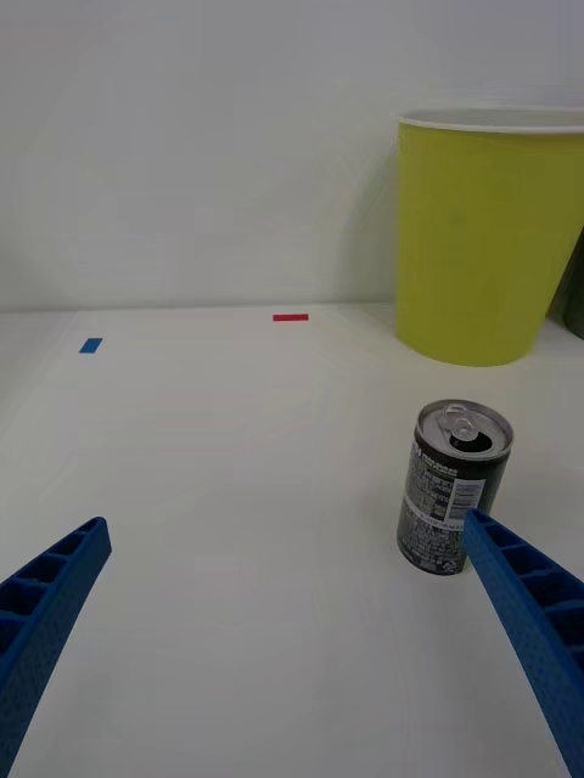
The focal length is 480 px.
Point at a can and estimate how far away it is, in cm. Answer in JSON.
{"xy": [455, 457], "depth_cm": 24.8}
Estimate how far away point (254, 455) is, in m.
0.40
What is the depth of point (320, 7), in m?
0.47
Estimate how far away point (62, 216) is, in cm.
57.8
